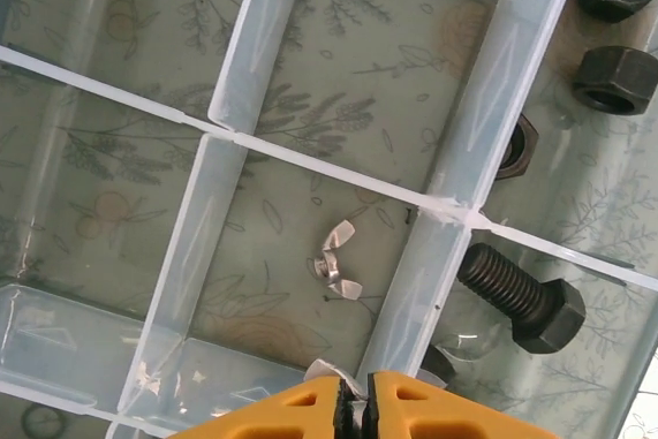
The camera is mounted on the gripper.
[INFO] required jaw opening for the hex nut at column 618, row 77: 2.3 cm.
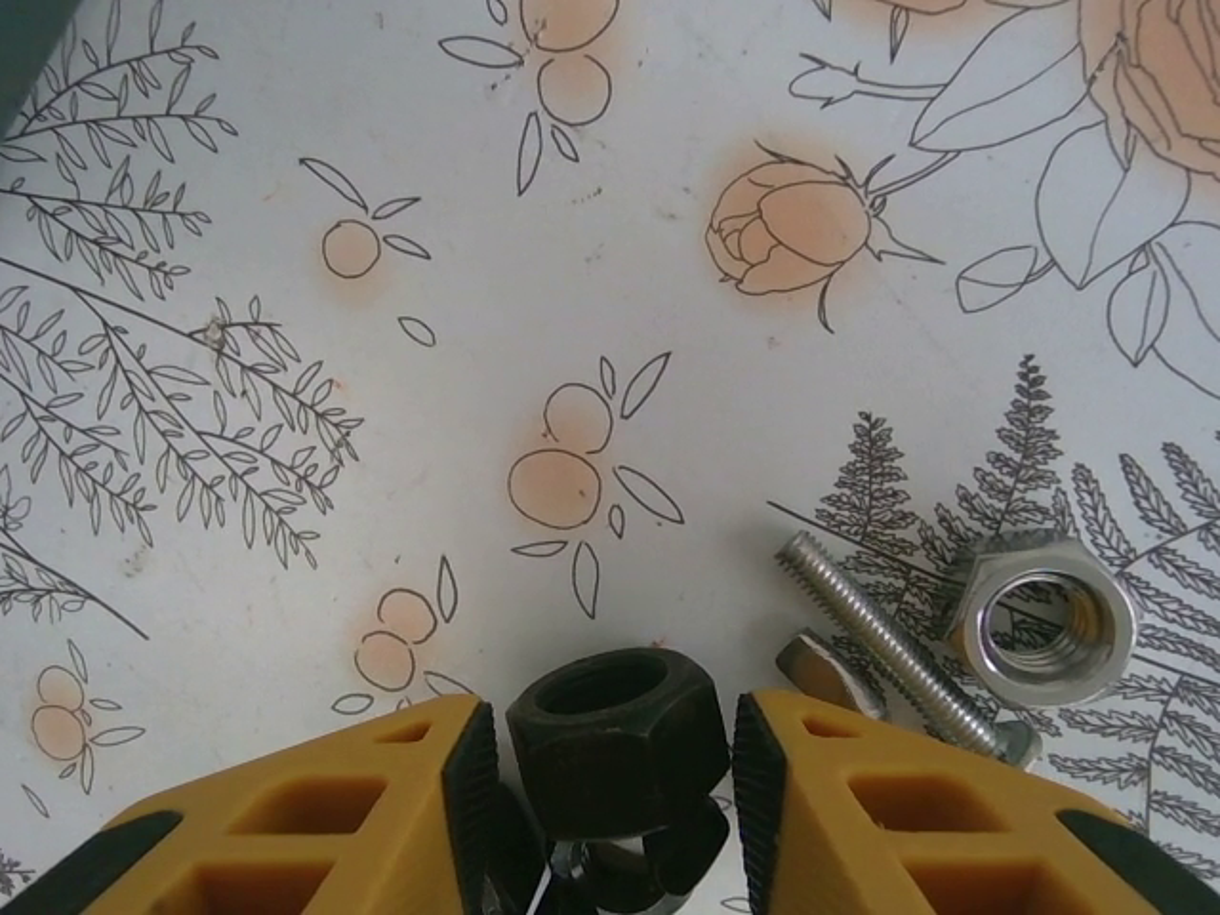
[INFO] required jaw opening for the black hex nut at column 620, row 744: 2.4 cm.
